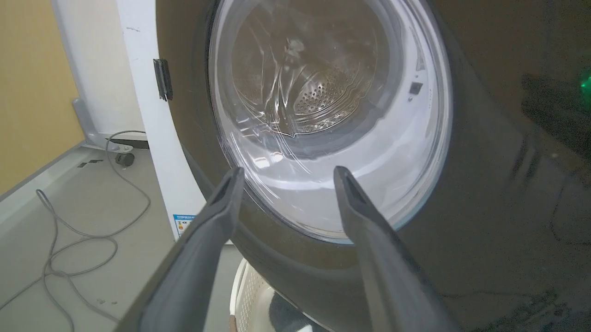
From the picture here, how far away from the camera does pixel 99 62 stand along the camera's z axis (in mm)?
817

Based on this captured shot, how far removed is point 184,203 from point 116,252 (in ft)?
0.920

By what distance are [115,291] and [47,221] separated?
38.4 cm

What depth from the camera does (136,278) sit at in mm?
544

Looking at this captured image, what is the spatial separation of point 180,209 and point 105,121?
72.2cm

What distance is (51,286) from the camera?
19.78 inches

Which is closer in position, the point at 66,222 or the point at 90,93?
the point at 66,222

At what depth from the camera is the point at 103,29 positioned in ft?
2.497

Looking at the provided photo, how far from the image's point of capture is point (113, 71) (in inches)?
33.04

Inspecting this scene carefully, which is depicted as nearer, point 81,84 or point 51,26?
point 51,26

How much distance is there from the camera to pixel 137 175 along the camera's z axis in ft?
2.847

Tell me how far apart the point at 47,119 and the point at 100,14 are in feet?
1.342

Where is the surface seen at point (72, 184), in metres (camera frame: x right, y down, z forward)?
(-0.809, 0.093, 0.799)

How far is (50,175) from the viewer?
2.558ft

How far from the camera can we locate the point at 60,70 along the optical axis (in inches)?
30.01

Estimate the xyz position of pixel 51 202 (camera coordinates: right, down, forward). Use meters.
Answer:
(-0.809, 0.145, 0.720)

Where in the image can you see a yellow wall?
[27,92]

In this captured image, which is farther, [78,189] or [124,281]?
[78,189]
